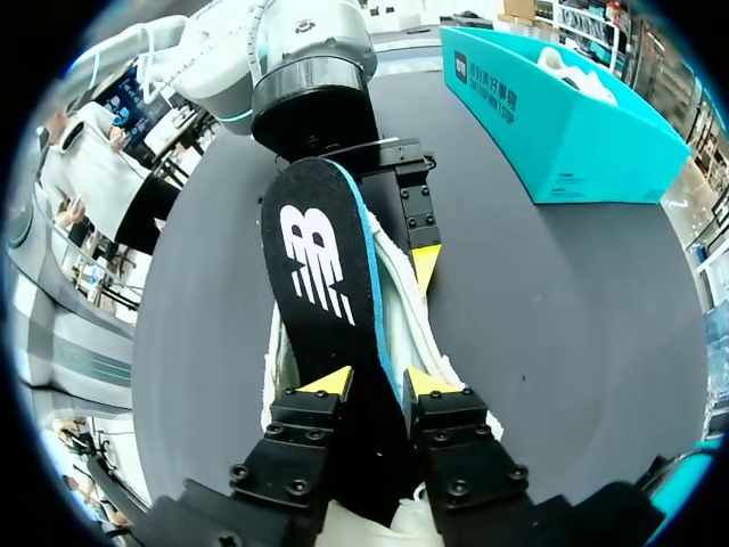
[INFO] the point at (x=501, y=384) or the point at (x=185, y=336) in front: The point at (x=501, y=384)
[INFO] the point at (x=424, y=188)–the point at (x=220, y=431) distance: 11.8 inches
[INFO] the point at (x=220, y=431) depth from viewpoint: 6.8 inches
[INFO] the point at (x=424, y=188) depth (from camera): 6.1 inches
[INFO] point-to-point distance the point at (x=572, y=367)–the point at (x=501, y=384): 2.7 inches
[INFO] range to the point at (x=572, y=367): 5.6 inches
